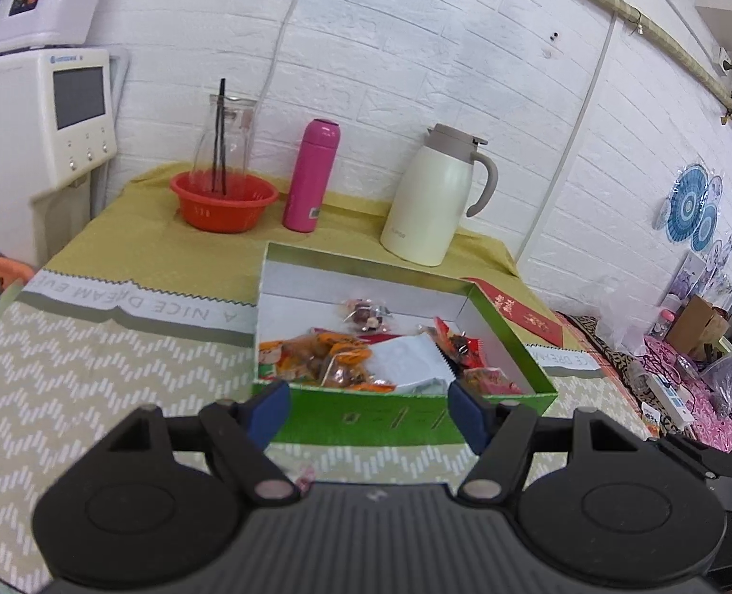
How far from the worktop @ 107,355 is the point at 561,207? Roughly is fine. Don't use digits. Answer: Ninety-four centimetres
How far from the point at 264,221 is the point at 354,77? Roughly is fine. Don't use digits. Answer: Thirty-one centimetres
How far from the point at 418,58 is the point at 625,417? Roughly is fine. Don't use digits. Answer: Seventy-two centimetres
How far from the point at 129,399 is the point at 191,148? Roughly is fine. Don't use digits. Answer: Fifty-two centimetres
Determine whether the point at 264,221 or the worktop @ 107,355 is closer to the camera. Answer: The worktop @ 107,355
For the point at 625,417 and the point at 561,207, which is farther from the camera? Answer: The point at 561,207
